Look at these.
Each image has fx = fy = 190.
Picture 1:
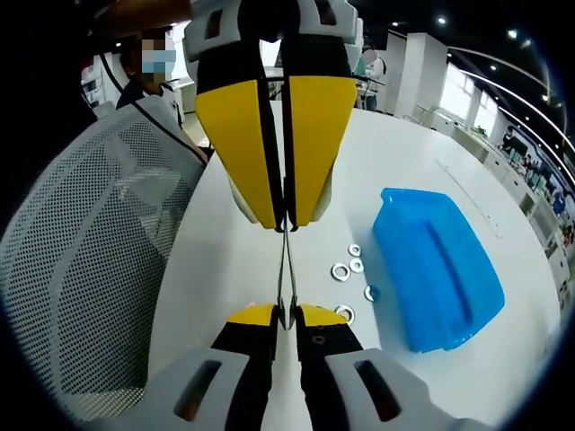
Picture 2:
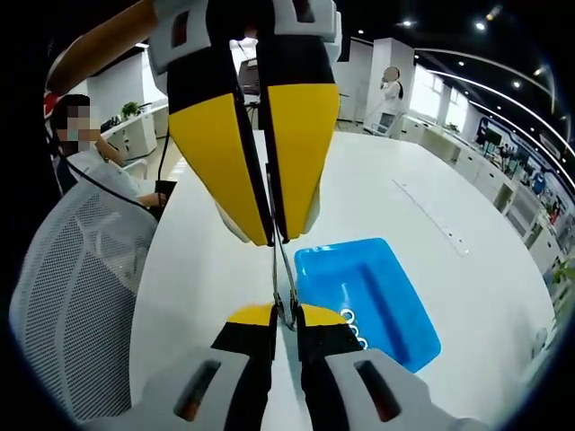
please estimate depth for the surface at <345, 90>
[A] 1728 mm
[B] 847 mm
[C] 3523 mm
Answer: [C]
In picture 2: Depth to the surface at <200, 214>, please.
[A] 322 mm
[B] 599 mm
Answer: [A]
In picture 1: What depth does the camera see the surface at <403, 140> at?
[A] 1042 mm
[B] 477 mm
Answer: [B]
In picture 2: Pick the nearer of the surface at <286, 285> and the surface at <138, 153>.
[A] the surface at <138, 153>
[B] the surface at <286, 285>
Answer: [B]
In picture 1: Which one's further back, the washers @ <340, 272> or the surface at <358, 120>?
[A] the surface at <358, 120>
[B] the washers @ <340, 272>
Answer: [A]
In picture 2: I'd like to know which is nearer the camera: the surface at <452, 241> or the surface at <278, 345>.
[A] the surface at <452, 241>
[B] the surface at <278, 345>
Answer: [B]
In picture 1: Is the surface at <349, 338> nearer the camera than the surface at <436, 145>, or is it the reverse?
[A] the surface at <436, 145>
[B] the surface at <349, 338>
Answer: [B]
